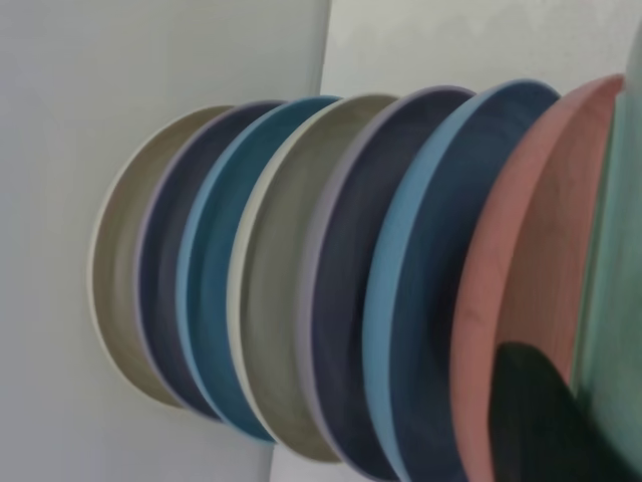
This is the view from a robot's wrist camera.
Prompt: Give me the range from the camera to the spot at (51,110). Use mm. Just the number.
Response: 378

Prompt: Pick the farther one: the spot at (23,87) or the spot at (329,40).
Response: spot at (329,40)

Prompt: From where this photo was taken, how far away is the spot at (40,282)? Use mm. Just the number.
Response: 386

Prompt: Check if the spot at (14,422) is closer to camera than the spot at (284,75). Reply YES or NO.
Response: YES.

